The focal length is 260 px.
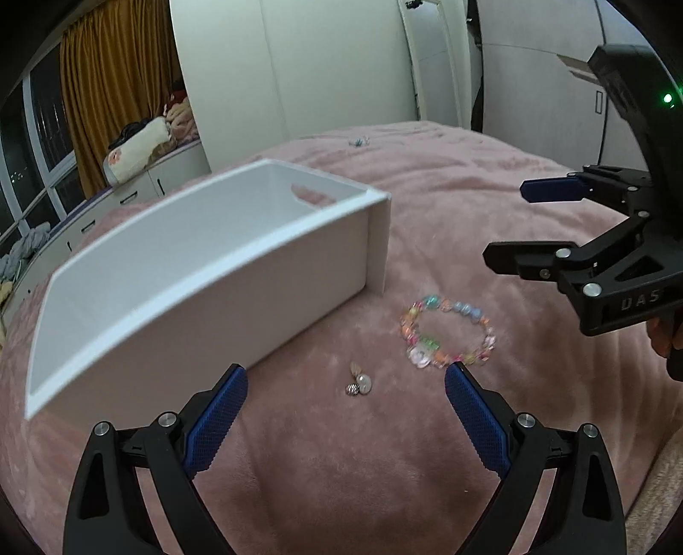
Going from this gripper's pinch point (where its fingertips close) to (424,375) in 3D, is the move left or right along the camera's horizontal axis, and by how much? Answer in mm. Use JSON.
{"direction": "right", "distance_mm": 57}

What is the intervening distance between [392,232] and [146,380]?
10.84 inches

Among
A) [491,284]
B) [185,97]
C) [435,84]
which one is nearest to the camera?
[491,284]

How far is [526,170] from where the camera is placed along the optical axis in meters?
0.36

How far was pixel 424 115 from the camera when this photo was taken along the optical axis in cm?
125.1

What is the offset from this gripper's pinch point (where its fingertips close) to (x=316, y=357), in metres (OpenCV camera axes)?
(-0.020, 0.013, 0.064)

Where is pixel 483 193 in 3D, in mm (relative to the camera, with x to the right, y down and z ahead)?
(206, -150, 327)

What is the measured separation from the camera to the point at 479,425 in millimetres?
73

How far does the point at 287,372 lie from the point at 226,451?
0.249 feet

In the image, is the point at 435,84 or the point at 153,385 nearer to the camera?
the point at 153,385

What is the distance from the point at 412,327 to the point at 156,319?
17.7 centimetres

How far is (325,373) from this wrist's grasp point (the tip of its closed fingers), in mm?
60

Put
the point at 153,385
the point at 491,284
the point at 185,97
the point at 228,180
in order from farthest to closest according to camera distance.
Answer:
the point at 185,97 → the point at 228,180 → the point at 491,284 → the point at 153,385

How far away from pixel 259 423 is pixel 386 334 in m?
0.12

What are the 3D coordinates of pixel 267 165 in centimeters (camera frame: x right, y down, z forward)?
(-8.8, -14.8, 26.5)

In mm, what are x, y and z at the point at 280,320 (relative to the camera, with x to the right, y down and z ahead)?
(-45, 19, 183)

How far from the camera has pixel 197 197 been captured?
22.8 cm

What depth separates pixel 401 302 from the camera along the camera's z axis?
0.23 metres

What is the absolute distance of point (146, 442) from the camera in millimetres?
53

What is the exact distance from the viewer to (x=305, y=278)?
6.97 inches

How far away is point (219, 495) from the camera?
0.12m

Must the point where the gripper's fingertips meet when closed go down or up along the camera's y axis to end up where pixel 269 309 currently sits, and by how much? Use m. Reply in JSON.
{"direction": "up", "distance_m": 0.025}

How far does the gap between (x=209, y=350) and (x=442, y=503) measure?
0.17m

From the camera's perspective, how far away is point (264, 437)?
0.15 meters

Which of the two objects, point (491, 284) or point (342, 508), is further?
point (491, 284)

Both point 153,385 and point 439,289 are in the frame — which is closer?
point 153,385

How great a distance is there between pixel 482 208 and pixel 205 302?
1.092 feet
